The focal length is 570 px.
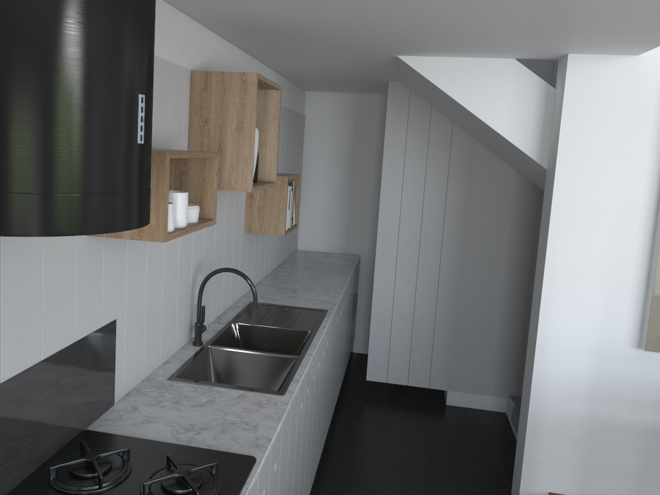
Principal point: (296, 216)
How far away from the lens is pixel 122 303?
193 centimetres

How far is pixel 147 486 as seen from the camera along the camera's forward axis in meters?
1.42

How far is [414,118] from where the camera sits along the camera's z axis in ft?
13.0

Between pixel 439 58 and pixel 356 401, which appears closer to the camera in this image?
pixel 439 58

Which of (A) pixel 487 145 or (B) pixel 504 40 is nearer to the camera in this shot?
(B) pixel 504 40

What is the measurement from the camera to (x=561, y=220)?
2724mm

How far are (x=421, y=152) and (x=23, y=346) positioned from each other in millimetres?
3091

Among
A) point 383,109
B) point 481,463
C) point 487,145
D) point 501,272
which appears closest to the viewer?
point 481,463

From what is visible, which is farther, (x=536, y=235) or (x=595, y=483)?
(x=536, y=235)

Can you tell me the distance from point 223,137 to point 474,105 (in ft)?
4.41

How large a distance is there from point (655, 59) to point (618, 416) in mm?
1691

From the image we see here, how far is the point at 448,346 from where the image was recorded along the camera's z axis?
13.4 ft

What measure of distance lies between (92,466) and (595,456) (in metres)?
2.45

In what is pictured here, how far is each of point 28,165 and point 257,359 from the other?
174cm

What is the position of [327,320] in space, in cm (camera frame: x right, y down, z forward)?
(16, 55, 302)

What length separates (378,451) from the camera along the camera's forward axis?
344cm

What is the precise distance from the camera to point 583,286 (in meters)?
2.74

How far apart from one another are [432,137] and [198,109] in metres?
2.10

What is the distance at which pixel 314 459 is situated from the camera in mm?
2870

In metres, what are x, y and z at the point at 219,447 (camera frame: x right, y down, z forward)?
(-0.23, 0.68, 1.69)

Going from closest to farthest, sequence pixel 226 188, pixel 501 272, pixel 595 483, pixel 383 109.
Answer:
pixel 226 188 → pixel 595 483 → pixel 501 272 → pixel 383 109

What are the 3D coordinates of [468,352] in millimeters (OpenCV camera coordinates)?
(1230, 971, 4068)

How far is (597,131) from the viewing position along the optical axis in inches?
104
